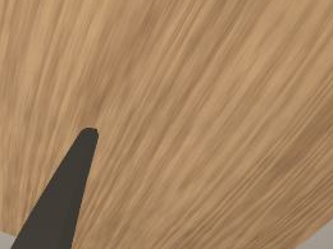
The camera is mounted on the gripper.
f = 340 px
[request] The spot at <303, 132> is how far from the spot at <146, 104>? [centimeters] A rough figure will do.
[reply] 19cm.
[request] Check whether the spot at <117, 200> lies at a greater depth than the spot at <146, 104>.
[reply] Yes.
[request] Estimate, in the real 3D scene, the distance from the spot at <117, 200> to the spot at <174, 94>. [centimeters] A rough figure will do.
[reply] 20cm.
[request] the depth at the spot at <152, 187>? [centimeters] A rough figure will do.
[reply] 44cm.
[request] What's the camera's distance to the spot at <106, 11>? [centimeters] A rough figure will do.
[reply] 29cm.
